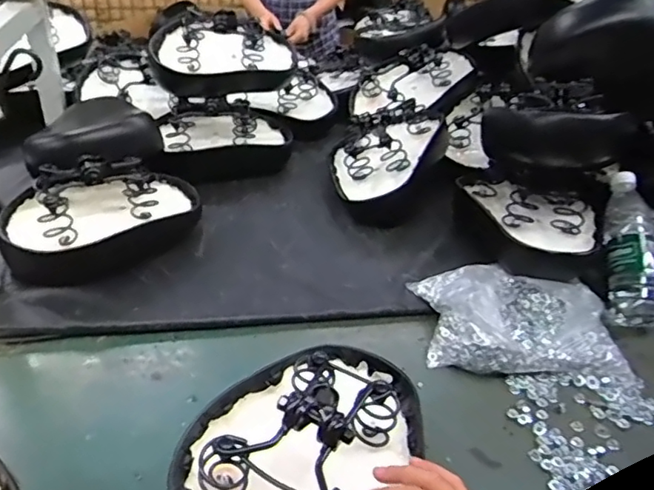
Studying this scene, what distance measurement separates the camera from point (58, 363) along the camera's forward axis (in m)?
0.674

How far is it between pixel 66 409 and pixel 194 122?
645mm

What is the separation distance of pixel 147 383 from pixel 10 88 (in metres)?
0.740

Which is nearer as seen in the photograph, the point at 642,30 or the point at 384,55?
the point at 642,30

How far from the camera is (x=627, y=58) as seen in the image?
2.749 feet

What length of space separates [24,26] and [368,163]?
0.632 m

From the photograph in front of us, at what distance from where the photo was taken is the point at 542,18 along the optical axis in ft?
3.588

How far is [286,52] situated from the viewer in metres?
1.127

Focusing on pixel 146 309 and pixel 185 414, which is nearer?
pixel 185 414

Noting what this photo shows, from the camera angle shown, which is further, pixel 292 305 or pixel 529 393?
pixel 292 305

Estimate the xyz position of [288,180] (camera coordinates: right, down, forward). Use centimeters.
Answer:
(-7.3, -12.2, 105.3)

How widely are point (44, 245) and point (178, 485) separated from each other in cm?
40.1

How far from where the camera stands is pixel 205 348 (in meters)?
0.707

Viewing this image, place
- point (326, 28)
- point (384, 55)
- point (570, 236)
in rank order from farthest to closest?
point (326, 28), point (384, 55), point (570, 236)

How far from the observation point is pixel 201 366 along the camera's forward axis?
0.689 meters

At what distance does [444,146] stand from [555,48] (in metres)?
0.258

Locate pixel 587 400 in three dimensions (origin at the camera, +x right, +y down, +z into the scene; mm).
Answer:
(308, 184, 684)

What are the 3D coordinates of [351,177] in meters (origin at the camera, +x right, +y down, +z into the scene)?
(0.041, -0.116, 0.964)

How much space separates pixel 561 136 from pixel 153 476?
2.133 ft

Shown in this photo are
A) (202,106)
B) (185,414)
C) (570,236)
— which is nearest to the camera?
(185,414)

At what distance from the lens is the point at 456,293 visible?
736 millimetres

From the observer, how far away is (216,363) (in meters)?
0.694

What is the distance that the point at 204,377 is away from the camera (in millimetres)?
676
